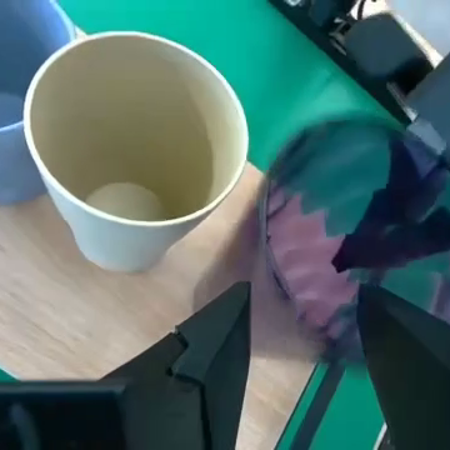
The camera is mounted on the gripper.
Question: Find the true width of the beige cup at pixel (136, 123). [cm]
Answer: 7.8

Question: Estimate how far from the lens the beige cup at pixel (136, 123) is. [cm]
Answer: 20.0

